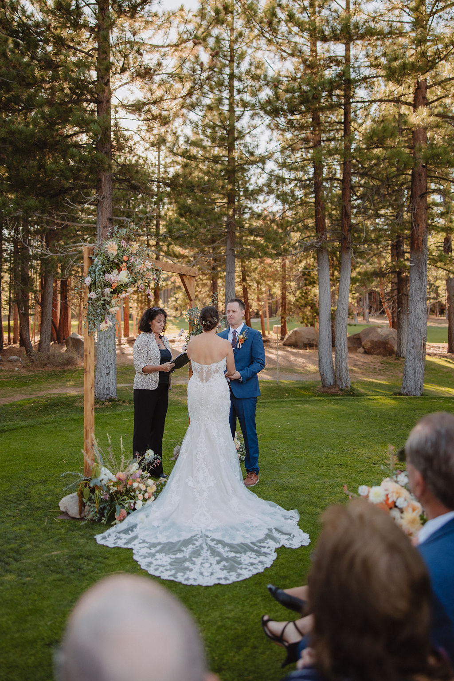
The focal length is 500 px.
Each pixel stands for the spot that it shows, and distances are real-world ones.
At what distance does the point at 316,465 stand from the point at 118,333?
80.3ft

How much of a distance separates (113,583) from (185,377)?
17.4 metres

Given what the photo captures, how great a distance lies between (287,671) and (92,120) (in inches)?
384

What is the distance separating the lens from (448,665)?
4.62 feet

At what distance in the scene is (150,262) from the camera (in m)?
5.36

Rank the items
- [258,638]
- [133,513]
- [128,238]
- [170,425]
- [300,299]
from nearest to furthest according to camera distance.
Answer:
[258,638]
[133,513]
[128,238]
[170,425]
[300,299]

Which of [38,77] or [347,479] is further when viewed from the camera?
[38,77]

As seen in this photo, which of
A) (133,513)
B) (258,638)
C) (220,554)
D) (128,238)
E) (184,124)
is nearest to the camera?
(258,638)

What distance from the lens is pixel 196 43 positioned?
11.4 metres

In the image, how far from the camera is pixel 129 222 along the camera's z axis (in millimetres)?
11766

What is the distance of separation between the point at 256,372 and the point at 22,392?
1064 cm

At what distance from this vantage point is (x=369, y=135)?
10203 mm

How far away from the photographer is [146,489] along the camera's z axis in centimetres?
469

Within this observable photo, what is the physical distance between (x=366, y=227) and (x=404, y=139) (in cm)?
231

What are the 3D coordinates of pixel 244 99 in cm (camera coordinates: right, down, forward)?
(52, -698, 1456)

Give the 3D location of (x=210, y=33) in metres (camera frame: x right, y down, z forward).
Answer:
(-0.40, -7.41, 12.13)

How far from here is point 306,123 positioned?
40.1ft

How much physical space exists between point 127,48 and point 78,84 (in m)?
1.28

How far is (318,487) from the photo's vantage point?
5355mm

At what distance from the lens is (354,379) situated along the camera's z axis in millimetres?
16812

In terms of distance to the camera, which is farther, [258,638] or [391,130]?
[391,130]

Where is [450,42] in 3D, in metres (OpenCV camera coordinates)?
(4.09, -5.45, 9.20)

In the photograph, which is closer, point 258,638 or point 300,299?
point 258,638
